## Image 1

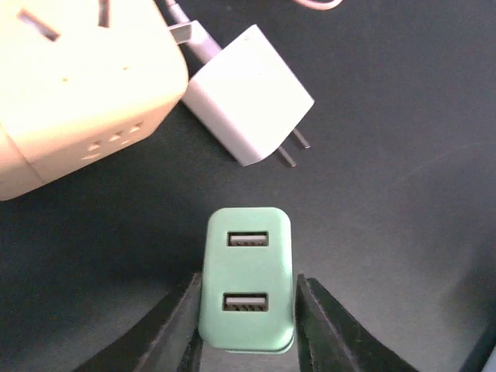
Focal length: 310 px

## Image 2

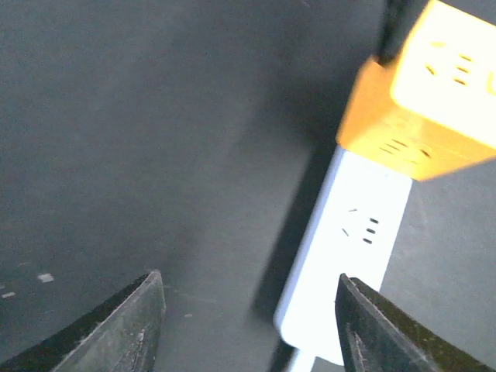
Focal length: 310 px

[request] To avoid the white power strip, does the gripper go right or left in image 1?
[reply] right
